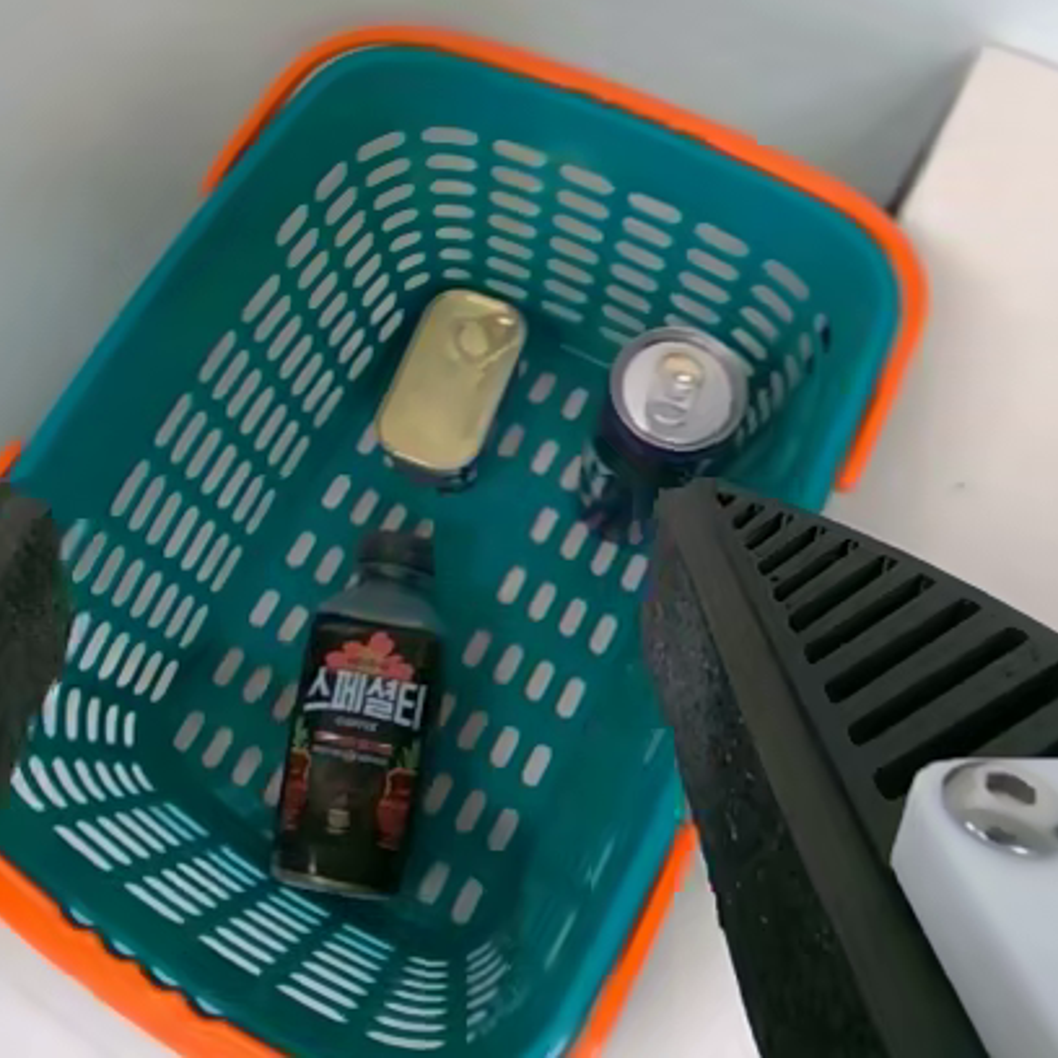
(1) How long is it, the coffee bottle, in centimetres? Leave out the unit.
Solution: 16.1
(2) Looking at the picture, what's the actual width of the coffee bottle, in centimetres? Leave out the unit.
Solution: 5.8
(3) Range to the coffee bottle, in centimetres? Leave out the unit.
Solution: 44.4
(4) Calculate the distance from the basket at column 685, row 164 to the coffee bottle at column 356, row 761. Measure in centimetres. Leave out the unit.
Solution: 29.6
